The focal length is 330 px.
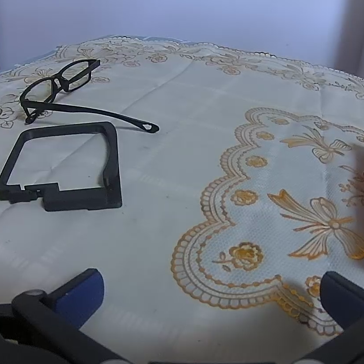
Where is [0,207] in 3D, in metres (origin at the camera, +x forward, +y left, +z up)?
(0.201, 0.124, -0.016)

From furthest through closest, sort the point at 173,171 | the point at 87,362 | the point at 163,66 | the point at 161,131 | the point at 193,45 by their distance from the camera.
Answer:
the point at 193,45
the point at 163,66
the point at 161,131
the point at 173,171
the point at 87,362

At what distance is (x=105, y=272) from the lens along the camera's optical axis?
0.540ft

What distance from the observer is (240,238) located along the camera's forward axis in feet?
0.619

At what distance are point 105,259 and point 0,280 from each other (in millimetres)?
60

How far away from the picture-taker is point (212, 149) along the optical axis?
27.7cm

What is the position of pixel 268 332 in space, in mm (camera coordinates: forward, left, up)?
(137, -39, -69)

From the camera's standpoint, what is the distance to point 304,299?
15.2 centimetres

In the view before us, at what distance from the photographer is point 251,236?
0.190 metres

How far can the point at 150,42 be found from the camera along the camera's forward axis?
63.8 centimetres

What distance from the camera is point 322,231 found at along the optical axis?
0.640 feet

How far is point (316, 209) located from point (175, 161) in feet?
0.376

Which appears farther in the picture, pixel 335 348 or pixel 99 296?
pixel 99 296

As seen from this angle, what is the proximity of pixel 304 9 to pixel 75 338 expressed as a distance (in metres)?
0.943

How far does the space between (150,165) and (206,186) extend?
50mm

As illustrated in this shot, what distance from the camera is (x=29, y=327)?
78 mm

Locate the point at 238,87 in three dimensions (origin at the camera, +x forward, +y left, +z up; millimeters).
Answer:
(420, -73, 126)

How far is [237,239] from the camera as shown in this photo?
0.188 m

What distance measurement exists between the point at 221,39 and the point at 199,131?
673 mm

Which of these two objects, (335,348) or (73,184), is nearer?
(335,348)

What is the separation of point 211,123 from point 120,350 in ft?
0.784

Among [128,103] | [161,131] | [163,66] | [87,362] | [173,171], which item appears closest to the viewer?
[87,362]

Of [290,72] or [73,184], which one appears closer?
[73,184]
